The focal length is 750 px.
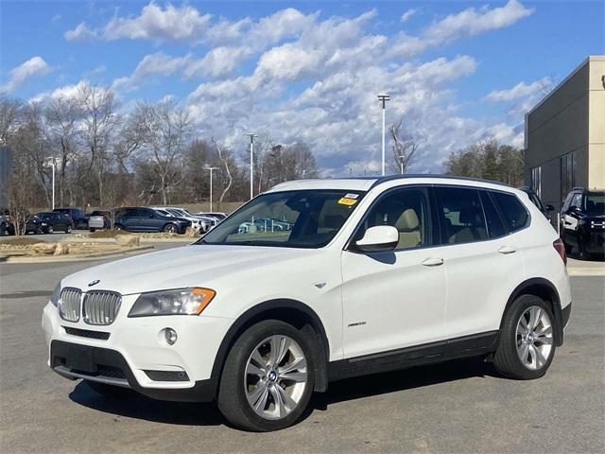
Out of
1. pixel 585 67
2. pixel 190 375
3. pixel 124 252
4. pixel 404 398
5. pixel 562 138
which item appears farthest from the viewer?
pixel 562 138

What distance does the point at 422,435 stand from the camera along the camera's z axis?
5.37 meters

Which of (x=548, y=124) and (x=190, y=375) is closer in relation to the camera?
(x=190, y=375)

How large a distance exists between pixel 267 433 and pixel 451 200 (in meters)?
2.77

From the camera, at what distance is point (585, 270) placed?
17.3 metres

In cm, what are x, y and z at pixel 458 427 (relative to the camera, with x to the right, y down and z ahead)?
(115, 148, 556)

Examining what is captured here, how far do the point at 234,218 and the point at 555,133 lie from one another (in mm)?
35729

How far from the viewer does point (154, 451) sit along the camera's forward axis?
5023 millimetres

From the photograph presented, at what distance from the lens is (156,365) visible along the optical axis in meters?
5.07

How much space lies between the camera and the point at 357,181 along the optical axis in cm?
661

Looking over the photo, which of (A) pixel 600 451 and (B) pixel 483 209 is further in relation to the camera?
(B) pixel 483 209

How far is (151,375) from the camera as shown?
201 inches

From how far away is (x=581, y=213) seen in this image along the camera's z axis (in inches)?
800

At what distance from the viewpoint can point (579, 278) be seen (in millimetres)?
16406

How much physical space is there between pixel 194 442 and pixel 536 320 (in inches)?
142

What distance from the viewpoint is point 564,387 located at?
22.6 feet

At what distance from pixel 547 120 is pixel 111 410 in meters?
39.8

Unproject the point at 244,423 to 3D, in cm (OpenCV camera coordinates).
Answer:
(-41, 137, 528)

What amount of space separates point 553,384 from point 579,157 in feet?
91.9

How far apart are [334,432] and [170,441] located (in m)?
1.16

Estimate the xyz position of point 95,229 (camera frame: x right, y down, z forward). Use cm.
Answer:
(-1297, 15, 4741)

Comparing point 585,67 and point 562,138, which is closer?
point 585,67

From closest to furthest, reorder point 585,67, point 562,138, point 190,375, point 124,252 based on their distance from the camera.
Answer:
point 190,375 < point 124,252 < point 585,67 < point 562,138
